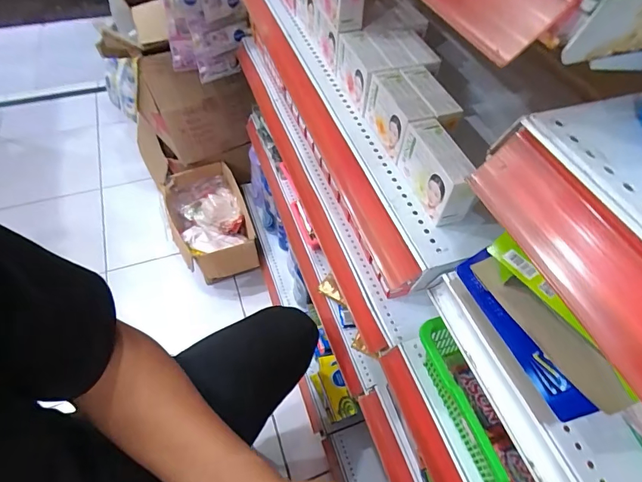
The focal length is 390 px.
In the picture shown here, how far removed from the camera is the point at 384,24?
0.529 meters

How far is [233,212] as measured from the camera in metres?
1.344

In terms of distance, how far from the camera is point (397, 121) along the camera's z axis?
425 mm

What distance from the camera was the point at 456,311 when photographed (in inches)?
14.37

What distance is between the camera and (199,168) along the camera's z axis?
1.377 m

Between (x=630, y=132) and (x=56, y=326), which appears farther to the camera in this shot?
(x=56, y=326)

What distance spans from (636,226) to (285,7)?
679mm

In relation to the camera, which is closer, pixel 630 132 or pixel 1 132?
pixel 630 132

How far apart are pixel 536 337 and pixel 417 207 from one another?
17.1 cm

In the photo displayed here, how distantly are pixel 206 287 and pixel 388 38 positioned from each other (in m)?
0.984

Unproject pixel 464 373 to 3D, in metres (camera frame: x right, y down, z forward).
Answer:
(0.165, 0.152, 0.445)

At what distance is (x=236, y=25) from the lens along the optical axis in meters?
1.034

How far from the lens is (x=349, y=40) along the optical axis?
49.9 cm

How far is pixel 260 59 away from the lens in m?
0.919

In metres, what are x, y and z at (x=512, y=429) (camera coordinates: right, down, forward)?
(0.155, 0.152, 0.313)

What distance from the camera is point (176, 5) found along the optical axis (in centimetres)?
92.8

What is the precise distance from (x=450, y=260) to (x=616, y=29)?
226 millimetres

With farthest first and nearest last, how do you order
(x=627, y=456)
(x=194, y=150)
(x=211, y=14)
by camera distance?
(x=194, y=150), (x=211, y=14), (x=627, y=456)

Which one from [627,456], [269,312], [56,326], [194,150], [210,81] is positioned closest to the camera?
[627,456]

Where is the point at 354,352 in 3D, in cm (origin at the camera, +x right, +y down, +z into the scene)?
(6.9, 22.4, 77.9)

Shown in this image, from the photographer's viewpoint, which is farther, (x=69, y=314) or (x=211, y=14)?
(x=211, y=14)

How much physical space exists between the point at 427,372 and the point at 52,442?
414 millimetres

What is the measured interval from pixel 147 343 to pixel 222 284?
2.772ft
